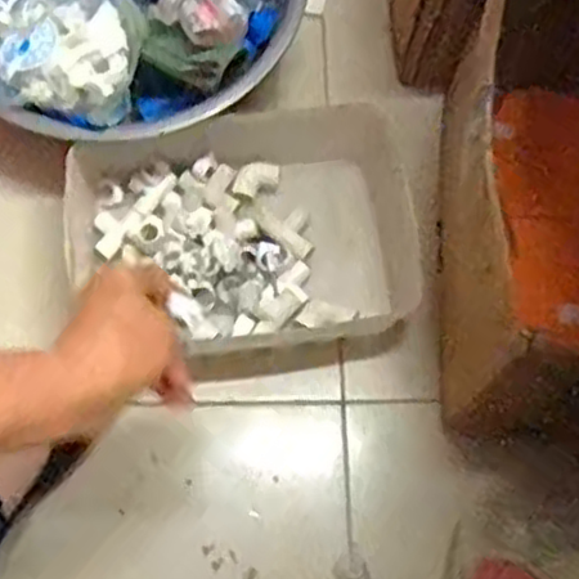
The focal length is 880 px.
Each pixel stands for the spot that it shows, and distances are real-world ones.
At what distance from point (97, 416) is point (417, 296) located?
424 millimetres

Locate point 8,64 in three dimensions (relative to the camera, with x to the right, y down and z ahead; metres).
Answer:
(-0.236, -0.189, 0.718)

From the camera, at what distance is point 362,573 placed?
717 millimetres

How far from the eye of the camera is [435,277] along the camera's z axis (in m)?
0.796

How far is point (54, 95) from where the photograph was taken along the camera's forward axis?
28.88 inches

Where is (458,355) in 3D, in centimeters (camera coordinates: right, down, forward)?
(14.3, 5.6, 76.2)

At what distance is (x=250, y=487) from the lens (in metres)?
0.745

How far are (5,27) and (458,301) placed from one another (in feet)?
1.525

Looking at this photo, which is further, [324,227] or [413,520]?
[324,227]

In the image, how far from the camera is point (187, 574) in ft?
2.375

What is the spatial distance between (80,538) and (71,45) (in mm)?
410

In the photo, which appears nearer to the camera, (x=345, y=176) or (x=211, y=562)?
(x=211, y=562)

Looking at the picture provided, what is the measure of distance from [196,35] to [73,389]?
16.53 inches

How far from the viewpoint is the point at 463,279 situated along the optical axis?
2.547 ft

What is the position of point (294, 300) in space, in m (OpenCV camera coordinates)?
(0.004, 0.009, 0.766)

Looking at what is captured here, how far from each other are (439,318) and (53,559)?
0.381 m

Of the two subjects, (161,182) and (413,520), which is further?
(161,182)

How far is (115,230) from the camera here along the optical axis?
79.0 centimetres

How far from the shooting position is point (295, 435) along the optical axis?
757mm

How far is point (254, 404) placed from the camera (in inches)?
30.06

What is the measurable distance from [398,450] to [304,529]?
10.1 cm
